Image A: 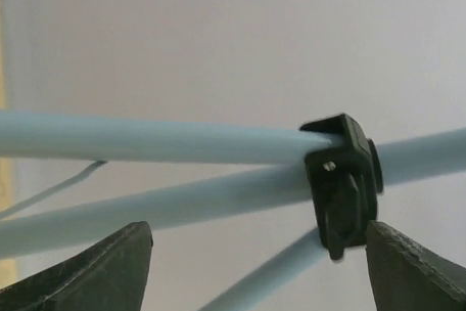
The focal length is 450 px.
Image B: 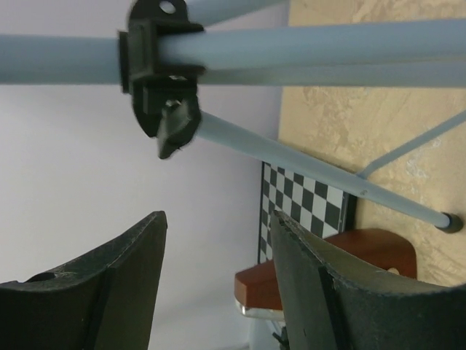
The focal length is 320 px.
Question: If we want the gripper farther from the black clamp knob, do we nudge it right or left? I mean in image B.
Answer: right

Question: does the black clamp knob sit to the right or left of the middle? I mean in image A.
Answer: right

